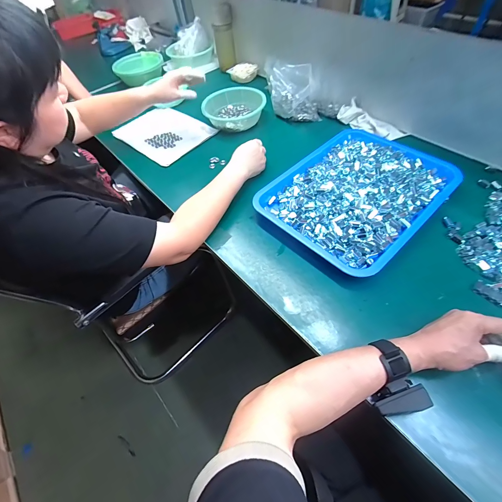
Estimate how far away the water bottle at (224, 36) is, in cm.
102.2
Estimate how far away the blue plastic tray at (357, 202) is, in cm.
62.3
